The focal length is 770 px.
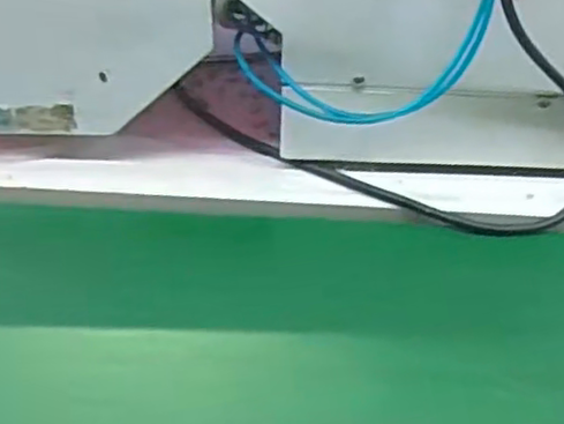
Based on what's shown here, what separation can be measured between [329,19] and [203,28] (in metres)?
0.08

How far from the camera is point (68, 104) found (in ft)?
1.72

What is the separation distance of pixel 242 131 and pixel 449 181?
16.3 cm

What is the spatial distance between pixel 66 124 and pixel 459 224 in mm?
277

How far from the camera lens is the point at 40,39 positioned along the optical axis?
1.629 feet

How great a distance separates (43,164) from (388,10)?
26.8 centimetres

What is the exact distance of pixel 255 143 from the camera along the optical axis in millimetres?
583

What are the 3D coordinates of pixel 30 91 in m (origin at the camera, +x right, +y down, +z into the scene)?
(-0.163, -0.080, 0.518)

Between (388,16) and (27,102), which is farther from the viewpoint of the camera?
(27,102)

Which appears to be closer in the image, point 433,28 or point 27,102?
point 433,28

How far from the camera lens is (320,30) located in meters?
0.48

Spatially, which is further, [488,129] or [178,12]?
[488,129]

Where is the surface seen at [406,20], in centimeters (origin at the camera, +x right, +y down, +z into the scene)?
(7.9, -12.2, 47.3)

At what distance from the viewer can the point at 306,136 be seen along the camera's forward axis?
53.7cm

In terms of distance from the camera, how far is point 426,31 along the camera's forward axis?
1.562ft

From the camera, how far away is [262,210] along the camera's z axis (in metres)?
0.55

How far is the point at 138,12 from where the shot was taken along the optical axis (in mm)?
478

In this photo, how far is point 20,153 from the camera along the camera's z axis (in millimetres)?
572

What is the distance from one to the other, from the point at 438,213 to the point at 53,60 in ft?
0.90

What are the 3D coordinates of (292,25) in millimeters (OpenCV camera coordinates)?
(7, -118, 480)

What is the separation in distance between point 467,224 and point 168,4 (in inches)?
9.82
